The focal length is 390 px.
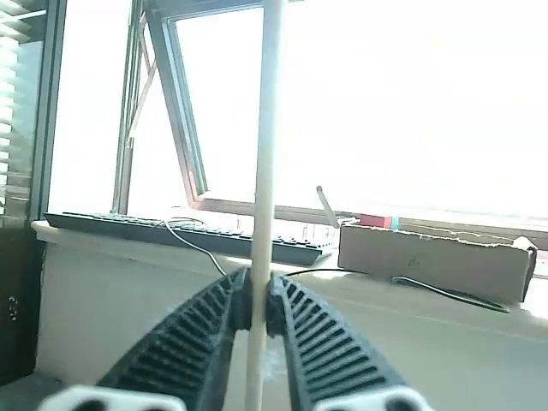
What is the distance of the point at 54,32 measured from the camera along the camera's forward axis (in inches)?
23.33

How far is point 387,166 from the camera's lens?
76.7 cm

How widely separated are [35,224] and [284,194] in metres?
0.482

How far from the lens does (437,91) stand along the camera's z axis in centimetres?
67.5

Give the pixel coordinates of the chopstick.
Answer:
[269, 128]

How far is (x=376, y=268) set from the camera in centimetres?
40.8

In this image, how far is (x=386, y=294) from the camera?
0.396 metres

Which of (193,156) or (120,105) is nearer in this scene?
(120,105)

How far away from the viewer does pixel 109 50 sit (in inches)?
27.22

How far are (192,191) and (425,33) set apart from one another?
584mm

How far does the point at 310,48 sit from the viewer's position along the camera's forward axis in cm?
72.1

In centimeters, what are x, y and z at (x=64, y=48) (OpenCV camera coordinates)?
(-34.8, -24.9, 61.3)

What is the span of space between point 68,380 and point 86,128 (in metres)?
0.428

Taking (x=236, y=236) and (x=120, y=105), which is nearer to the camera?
(x=236, y=236)

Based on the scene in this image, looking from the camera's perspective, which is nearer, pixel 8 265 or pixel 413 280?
pixel 413 280

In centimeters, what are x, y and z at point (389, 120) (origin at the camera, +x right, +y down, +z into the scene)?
(19.7, -16.0, 72.6)

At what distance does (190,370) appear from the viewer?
83 mm

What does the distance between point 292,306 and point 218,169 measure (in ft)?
2.697
